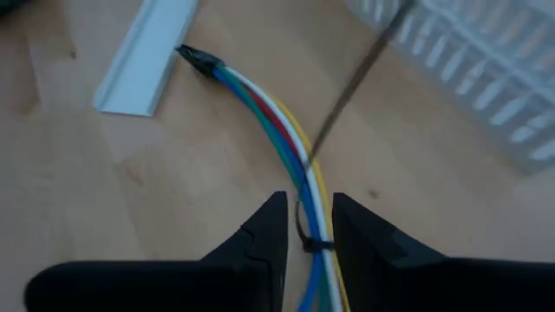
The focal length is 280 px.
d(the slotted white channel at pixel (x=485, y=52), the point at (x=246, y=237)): 0.18 m
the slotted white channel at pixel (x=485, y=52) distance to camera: 0.17 m
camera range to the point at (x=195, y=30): 0.25 m
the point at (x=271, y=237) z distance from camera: 0.07 m
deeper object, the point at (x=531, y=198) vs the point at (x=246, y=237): the point at (x=531, y=198)
